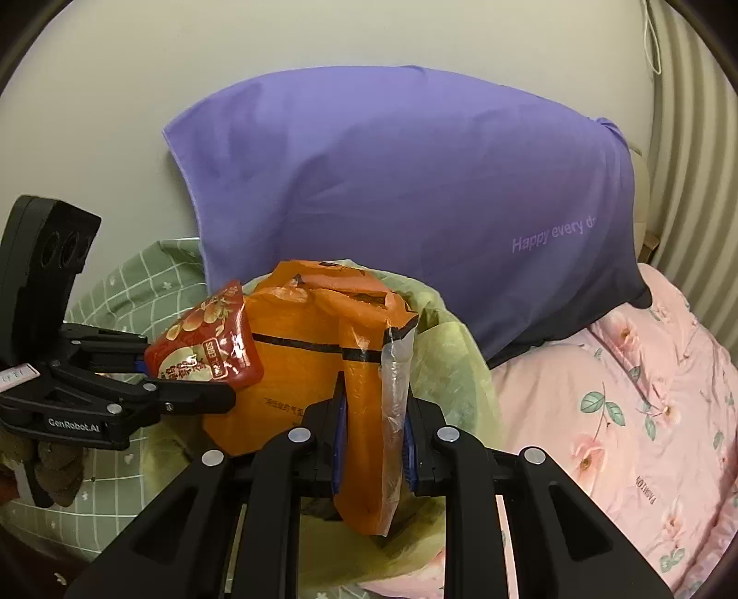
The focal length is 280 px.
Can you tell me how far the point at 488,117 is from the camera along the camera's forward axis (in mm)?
310

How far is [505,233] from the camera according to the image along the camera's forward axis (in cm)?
39.3

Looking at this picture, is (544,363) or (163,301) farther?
(544,363)

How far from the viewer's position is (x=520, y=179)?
1.175 feet

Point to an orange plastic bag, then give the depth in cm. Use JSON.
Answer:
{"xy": [295, 369], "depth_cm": 12.5}

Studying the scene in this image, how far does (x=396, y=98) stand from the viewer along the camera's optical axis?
27.5cm

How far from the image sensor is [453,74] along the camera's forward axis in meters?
0.32

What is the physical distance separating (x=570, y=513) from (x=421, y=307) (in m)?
0.14

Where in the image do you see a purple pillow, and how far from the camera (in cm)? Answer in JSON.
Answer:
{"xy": [414, 194], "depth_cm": 30.8}

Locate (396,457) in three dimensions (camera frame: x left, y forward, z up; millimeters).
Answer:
(-10, 94, -53)

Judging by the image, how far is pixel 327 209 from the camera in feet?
0.93

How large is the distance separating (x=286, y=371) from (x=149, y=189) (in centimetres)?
38.2

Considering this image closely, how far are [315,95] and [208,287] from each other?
254 millimetres

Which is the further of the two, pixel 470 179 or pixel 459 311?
pixel 459 311

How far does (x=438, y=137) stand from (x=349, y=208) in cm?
14.5

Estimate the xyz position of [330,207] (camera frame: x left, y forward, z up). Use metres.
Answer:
(0.040, 0.283, 0.108)

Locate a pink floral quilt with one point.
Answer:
(622, 415)

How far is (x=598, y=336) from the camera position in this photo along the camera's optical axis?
569mm

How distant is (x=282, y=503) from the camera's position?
0.05 metres

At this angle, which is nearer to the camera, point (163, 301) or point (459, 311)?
point (163, 301)
